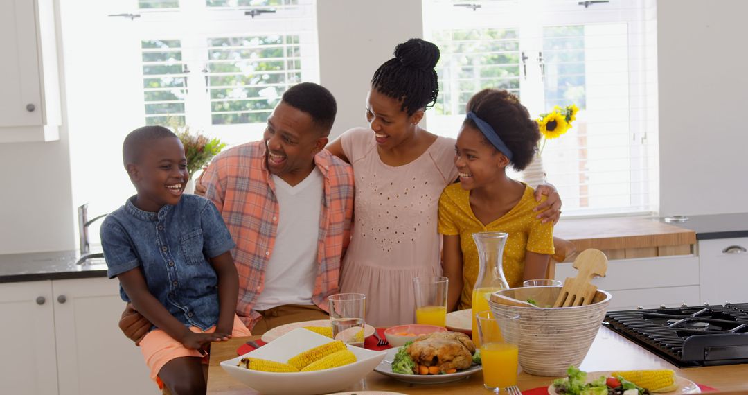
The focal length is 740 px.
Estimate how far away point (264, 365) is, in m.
1.336
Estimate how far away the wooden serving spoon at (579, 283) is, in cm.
142.7
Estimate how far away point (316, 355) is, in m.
1.375
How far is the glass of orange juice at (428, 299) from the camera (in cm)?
161.0
